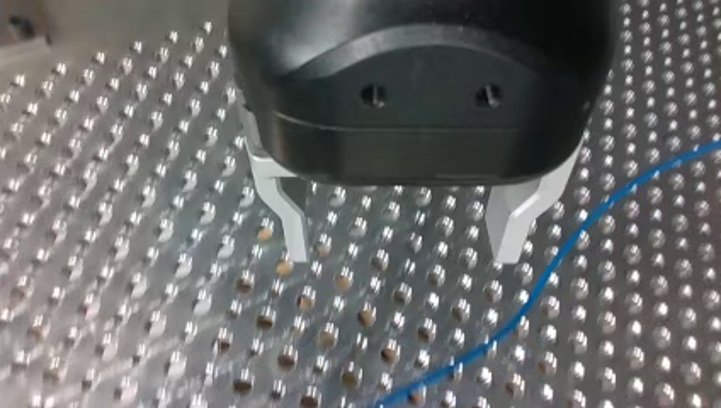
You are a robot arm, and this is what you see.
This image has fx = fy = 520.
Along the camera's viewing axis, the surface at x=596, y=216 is 10.9 inches out.
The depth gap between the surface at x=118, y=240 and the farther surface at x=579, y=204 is 1.9 inches.
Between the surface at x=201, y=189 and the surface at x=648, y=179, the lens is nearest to the surface at x=201, y=189.
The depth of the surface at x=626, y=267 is 10.4 inches.
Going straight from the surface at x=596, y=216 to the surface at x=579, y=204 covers 0.4 inches.
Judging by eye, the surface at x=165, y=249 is 9.1 inches from the camera.
